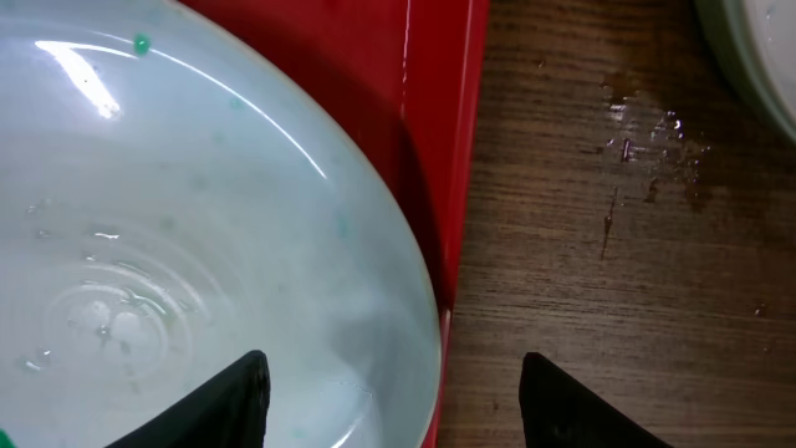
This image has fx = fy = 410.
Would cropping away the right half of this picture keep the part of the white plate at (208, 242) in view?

yes

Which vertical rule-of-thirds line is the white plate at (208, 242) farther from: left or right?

right

